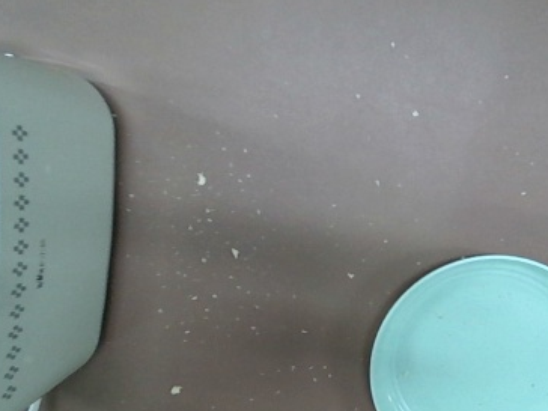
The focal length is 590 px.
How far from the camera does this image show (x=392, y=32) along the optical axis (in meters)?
0.460

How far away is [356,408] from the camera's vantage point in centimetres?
49.3

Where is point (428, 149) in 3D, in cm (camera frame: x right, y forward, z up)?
(12.5, 46.4, 4.5)

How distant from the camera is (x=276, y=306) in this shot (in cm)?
49.4

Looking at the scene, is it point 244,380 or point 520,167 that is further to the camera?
point 244,380

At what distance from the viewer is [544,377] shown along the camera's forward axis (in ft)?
1.511

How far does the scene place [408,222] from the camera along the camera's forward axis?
0.472m

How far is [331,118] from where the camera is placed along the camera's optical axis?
473 mm

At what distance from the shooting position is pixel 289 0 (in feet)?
1.541

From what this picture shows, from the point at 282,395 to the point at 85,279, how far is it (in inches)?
7.44

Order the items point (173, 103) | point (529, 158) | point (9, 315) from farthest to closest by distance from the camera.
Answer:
point (173, 103)
point (529, 158)
point (9, 315)

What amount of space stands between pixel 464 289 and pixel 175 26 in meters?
0.312

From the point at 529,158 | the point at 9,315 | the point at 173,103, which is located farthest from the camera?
the point at 173,103

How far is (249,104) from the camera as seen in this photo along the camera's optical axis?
48.2cm

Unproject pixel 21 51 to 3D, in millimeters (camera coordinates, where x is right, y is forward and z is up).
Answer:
(-196, 504, 120)

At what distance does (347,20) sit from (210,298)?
0.252m

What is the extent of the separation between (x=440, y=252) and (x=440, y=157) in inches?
3.06

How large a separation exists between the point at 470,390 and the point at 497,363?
33 mm

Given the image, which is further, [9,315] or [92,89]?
[92,89]

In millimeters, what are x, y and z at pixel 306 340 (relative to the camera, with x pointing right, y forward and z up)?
(28, 493, -116)

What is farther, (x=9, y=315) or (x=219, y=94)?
(x=219, y=94)

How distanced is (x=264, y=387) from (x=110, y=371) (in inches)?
5.30

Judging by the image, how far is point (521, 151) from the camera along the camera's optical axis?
453 millimetres
